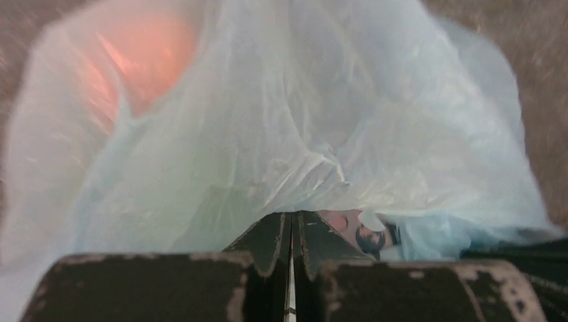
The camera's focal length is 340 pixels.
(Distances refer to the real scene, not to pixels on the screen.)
> distance the spot at pixel (147,152) and the spot at pixel (423,234)
Use a full sentence.
The spot at pixel (423,234) lies at a distance from the spot at pixel (147,152) of about 20.9 centimetres.
> I need to know which is nearer the camera, the spot at pixel (370,309) or the spot at pixel (16,92). Use a full sentence.
Out of the spot at pixel (370,309) and the spot at pixel (16,92), closest to the camera is the spot at pixel (370,309).
> Could you estimate how far the spot at pixel (195,179) is from the camera? Use a full sentence.
The spot at pixel (195,179) is at a depth of 24.4 centimetres.
> What depth does the camera see the spot at pixel (455,214) at? Use a full sentence.
The distance from the camera to the spot at pixel (455,214) is 24.1 centimetres.
> Please tell me the depth of the spot at pixel (147,152) as seen from the camera. Use a full sentence.
The spot at pixel (147,152) lies at roughly 24.2 centimetres from the camera.
> Can you tell if the spot at pixel (423,234) is more than 20 centimetres away from the camera?
yes
> What is the distance between the camera and the spot at pixel (212,163)? Use a full sentence.
The spot at pixel (212,163) is at a depth of 24.4 centimetres.
